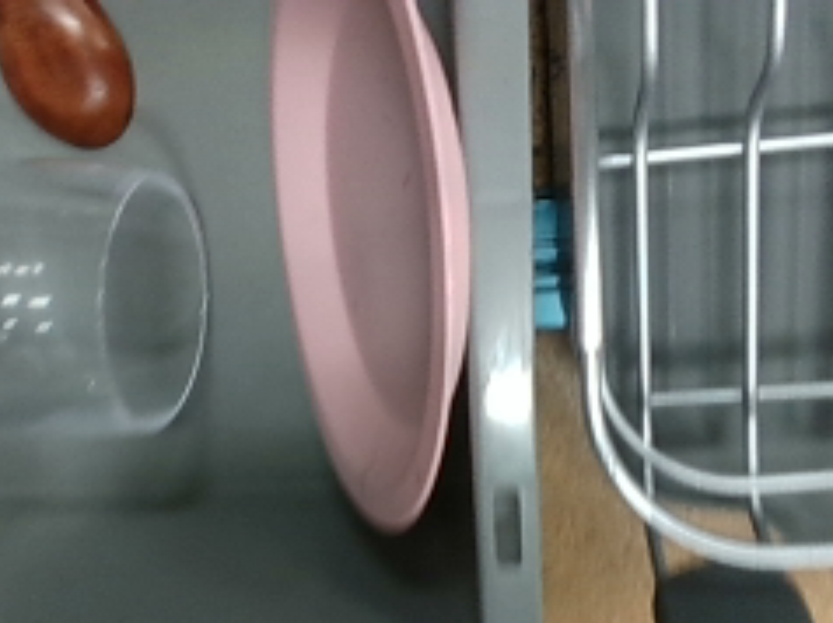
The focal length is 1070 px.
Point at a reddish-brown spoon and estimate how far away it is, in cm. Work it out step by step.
Pixel: (61, 64)
Endpoints: (1, 75), (134, 75)
Size in pixels = 134 - 1 = 133 px
Actual size ≈ 4.3 cm
Depth = focal length × actual size / size in pixels = 1070 × 4.3 / 133 = 34.6 cm
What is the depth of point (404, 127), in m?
0.280
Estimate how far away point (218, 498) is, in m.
0.395
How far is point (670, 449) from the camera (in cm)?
35.5
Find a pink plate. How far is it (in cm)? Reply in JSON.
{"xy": [376, 246], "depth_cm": 31.4}
